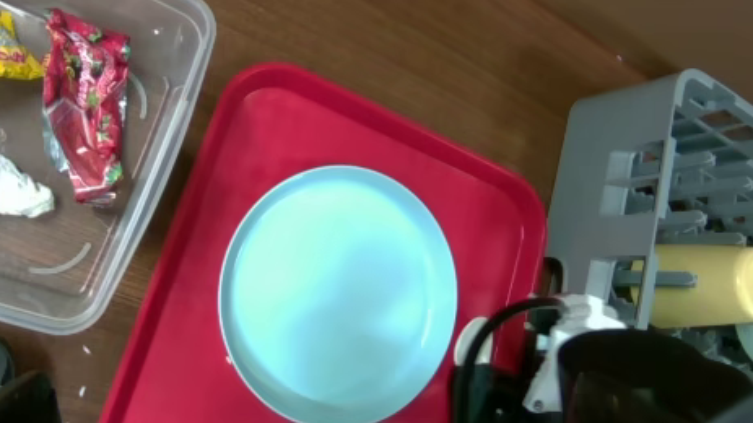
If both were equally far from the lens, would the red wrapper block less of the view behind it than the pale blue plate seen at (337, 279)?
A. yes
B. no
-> A. yes
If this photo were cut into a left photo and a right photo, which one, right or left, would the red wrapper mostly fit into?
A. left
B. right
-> A. left
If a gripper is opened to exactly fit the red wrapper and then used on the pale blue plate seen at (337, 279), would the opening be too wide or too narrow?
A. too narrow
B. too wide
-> A. too narrow
